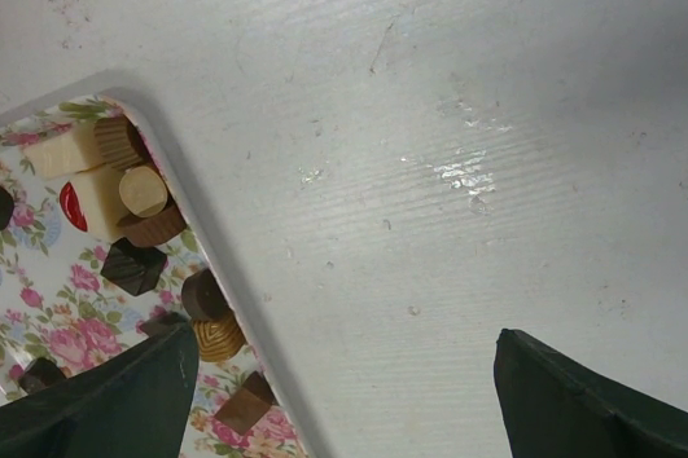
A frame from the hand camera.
In 3D, how far are the fingertips from the floral tray at pixel column 18, row 291 in mm? A rough figure will do. Digits only.
284
What's the horizontal offset of the chocolate at pixel column 132, row 265 from the tool tip in this view in mm? A rough figure will do. Digits only. Positive means left.
111
What's the remaining forward stroke to the chocolate at pixel column 132, row 265 in mm? A rough figure will do. Digits only.
103
